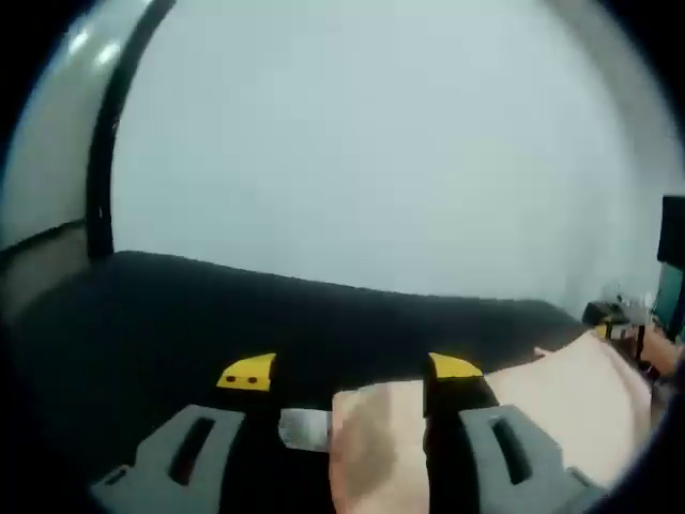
camera-nearest of the point at [459, 136] and the point at [201, 144] - the point at [201, 144]
camera-nearest of the point at [459, 149] and the point at [381, 87] - the point at [381, 87]
camera-nearest of the point at [306, 96] and the point at [219, 235] - the point at [306, 96]
